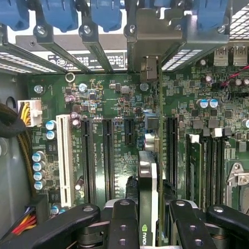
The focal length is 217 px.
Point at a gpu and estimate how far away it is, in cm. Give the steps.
Location: (147, 205)
Endpoints: (138, 198), (158, 198)
Size in pixels = 158 - 138 = 20 px
Real size: about 1.2 cm
Distance from the camera = focal length * real size / size in pixels = 217 * 1.2 / 20 = 13.0 cm
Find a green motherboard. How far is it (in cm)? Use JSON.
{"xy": [122, 103], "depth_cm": 20.8}
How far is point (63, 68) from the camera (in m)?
0.179
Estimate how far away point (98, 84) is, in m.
0.206
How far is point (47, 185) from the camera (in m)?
0.211
